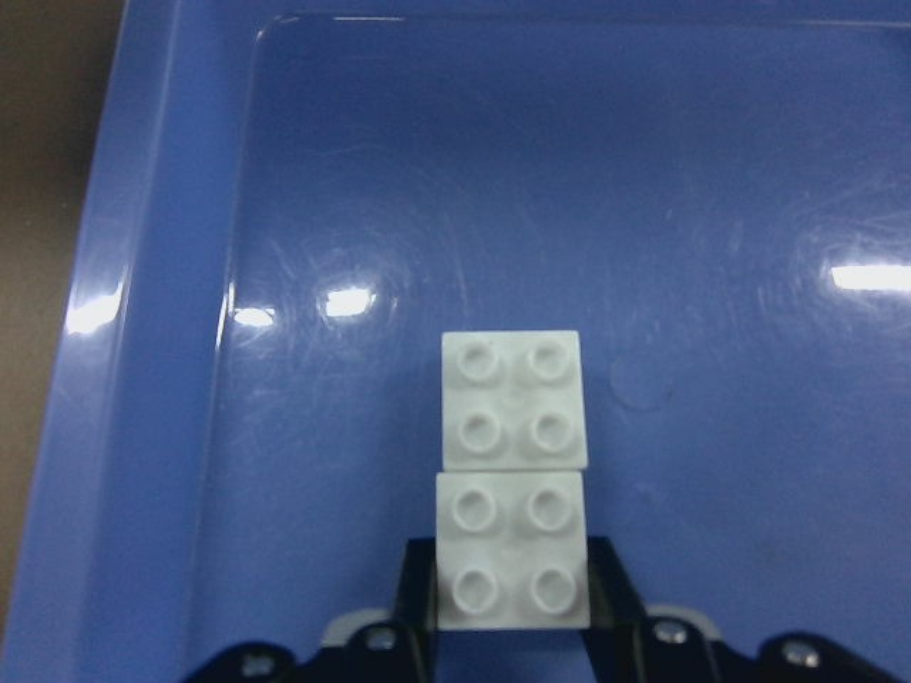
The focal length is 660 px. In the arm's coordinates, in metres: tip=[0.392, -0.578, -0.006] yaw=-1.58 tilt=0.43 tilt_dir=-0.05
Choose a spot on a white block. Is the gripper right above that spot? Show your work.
White block: pixel (514, 409)
Going straight down, the gripper lands at: (508, 584)
Error right in the image ≈ 0.001 m
Error up in the image ≈ 0.037 m
Image right, in the arm's axes = (cos(yaw), sin(yaw)) = (cos(-1.58), sin(-1.58)) = (-0.009, -1.000)
Image up, in the arm's axes = (-sin(yaw), cos(yaw)) = (1.000, -0.009)
Move = error right × image right + error up × image up = 0.001 × (-0.009, -1.000) + 0.037 × (1.000, -0.009) = (0.037, -0.001) m
Goal = tip + move = (0.392, -0.578) + (0.037, -0.001) = (0.429, -0.579) m
Length of the move = √(0.037² + (-0.001)²) = 0.037 m
Lined up (within 0.02 m)? 0.037 ≥ 0.02, so no
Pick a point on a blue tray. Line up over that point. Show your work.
Blue tray: pixel (328, 191)
Going straight down, the gripper lands at: (508, 584)
Error right in the image ≈ -0.047 m
Error up in the image ≈ 0.104 m
Image right, in the arm's axes = (cos(yaw), sin(yaw)) = (cos(-1.58), sin(-1.58)) = (-0.009, -1.000)
Image up, in the arm's axes = (-sin(yaw), cos(yaw)) = (1.000, -0.009)
Move = error right × image right + error up × image up = -0.047 × (-0.009, -1.000) + 0.104 × (1.000, -0.009) = (0.104, 0.046) m
Goal = tip + move = (0.392, -0.578) + (0.104, 0.046) = (0.496, -0.532) m
Length of the move = √(0.104² + 0.046²) = 0.114 m
Already lined up (within 0.02 m)? 0.114 ≥ 0.02, so no
